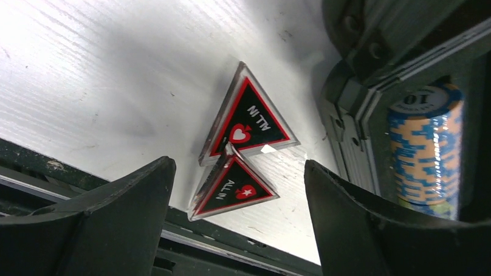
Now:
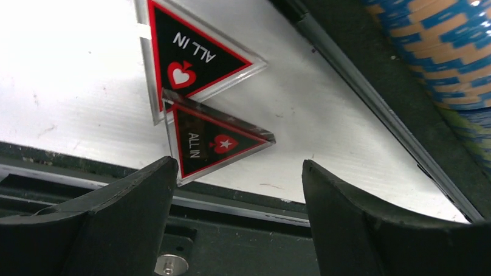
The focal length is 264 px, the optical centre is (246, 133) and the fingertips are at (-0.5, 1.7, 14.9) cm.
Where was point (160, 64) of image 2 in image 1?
[230, 121]
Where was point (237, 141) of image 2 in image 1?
[256, 191]
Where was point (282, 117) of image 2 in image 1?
[287, 178]
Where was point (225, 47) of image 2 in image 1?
[278, 124]
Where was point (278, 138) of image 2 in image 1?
[280, 194]
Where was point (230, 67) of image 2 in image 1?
[275, 138]
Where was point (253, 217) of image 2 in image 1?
[221, 255]
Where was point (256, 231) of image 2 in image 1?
[225, 269]
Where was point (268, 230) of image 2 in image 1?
[234, 268]
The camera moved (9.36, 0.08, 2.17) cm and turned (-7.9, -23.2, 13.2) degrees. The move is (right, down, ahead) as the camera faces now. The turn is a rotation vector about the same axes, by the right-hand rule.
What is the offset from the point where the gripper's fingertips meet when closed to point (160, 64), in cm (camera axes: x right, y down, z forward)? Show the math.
In image 1: (230, 121)
Lens distortion: small
With the camera's turn undone = (230, 121) rotated by (7.9, 23.2, -13.2) degrees = (333, 73)
Shift in x = 333 - 160 = 173 px
Pixels from centre = 333 - 246 = 87 px
Depth = (focal length · move right - pixels from centre · move ahead) / shift = (264 · 9.36 - 87 · 2.17) / 173 = (2471.04 - 188.79) / 173 = 2282.25 / 173 = 13.2 cm
Right of the camera = (x - centre x) · depth / focal length = (160 - 246) · 13.2 / 264 = -4.3 cm
Down from the camera = (y - centre y) · depth / focal length = (64 - 133) · 13.2 / 264 = -3.4 cm
From the fingertips = (right, down, depth) - fingertips = (-4.3, -3.4, 13.2) - (-0.5, 1.7, 14.9) = (-3.8, -5.1, -1.7) cm
If I closed now, would that point be between the fingertips? no
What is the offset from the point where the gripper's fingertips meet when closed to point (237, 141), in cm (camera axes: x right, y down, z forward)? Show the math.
In image 1: (256, 191)
Lens distortion: small
With the camera's turn undone = (256, 191) rotated by (7.9, 23.2, -13.2) degrees = (379, 141)
Shift in x = 379 - 237 = 142 px
Pixels from centre = 379 - 246 = 133 px
Depth = (focal length · move right - pixels from centre · move ahead) / shift = (264 · 9.36 - 133 · 2.17) / 142 = (2471.04 - 288.61) / 142 = 2182.43 / 142 = 15.4 cm
Right of the camera = (x - centre x) · depth / focal length = (237 - 246) · 15.4 / 264 = -0.5 cm
Down from the camera = (y - centre y) · depth / focal length = (141 - 133) · 15.4 / 264 = 0.5 cm
From the fingertips = (right, down, depth) - fingertips = (-0.5, 0.5, 15.4) - (-0.5, 1.7, 14.9) = (0.0, -1.2, 0.5) cm
If I closed now, would that point be between the fingertips? maybe
